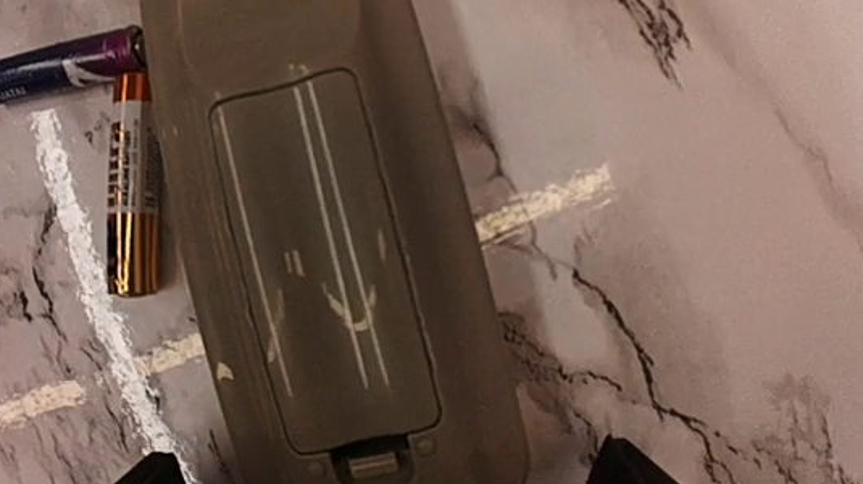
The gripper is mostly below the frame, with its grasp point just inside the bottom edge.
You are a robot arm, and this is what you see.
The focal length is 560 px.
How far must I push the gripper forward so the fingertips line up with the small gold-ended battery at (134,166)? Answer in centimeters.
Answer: Roughly 3.0 cm
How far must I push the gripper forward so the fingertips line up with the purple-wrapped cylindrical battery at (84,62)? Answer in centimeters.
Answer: Roughly 4.1 cm
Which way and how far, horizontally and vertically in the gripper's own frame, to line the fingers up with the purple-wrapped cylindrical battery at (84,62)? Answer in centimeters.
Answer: Left: 6.2 cm, up: 6.9 cm
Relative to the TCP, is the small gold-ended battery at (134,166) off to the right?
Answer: No
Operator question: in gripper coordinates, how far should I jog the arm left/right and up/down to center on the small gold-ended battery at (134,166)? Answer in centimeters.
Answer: Left: 4.8 cm, up: 5.0 cm
